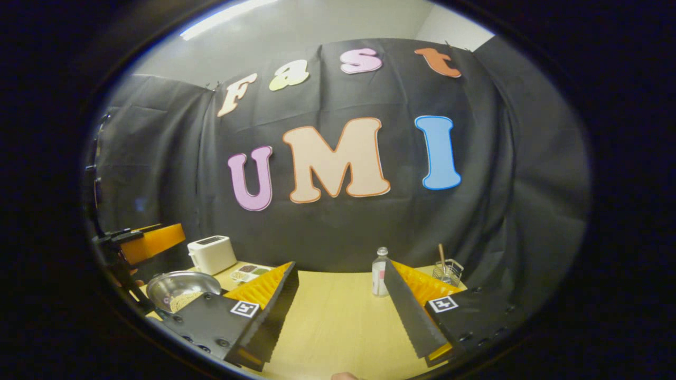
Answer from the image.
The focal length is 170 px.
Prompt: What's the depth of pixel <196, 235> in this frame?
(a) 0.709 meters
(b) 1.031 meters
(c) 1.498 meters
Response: (a)

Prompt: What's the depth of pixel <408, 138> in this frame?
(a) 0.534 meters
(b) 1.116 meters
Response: (a)

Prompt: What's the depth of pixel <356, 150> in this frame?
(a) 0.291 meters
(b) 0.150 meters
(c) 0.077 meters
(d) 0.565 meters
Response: (d)

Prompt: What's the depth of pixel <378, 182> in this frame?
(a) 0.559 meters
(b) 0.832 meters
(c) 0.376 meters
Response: (a)

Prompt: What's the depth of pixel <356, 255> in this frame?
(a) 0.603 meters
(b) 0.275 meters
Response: (a)

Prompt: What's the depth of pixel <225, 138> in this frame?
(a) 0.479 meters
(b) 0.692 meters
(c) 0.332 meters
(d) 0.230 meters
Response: (b)

